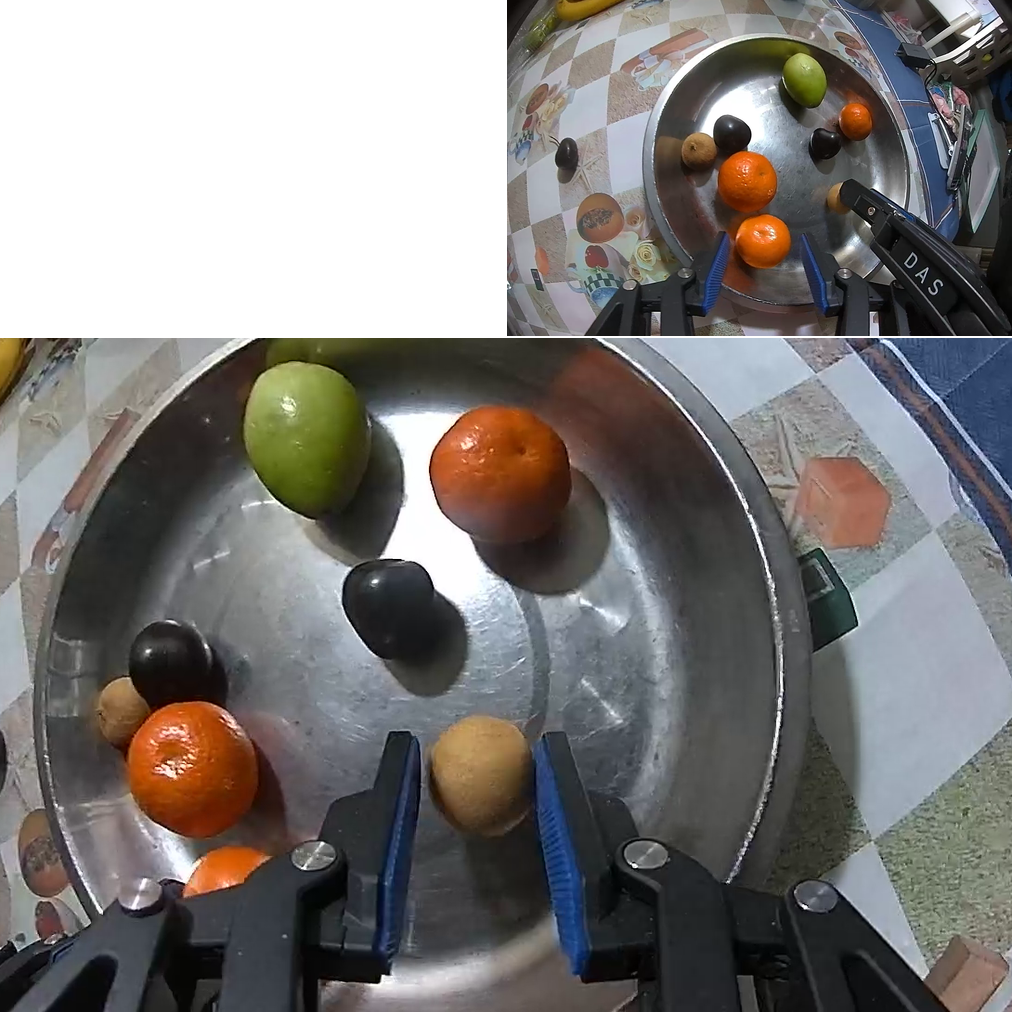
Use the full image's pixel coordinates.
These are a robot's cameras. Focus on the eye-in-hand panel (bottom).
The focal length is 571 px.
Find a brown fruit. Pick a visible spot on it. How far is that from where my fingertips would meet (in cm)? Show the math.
Where the fingertips would meet: at (475, 760), depth ≈ 12.9 cm
Brown fruit: at (478, 772), depth ≈ 11.2 cm
Ahead = object depth - fingertip depth = 11.2 - 12.9 = -1.7 cm
Right of the fingertips ≈ 0.0 cm
Down from the fingertips ≈ -0.2 cm
Total distance = √(ahead² + right² + down²) = √((-1.7)² + 0.0² + (-0.2)²) = 1.7 cm
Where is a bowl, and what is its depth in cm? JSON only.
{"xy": [752, 513], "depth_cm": 11.4}
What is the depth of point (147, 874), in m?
0.15
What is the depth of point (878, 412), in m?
0.14
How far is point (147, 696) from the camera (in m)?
0.16
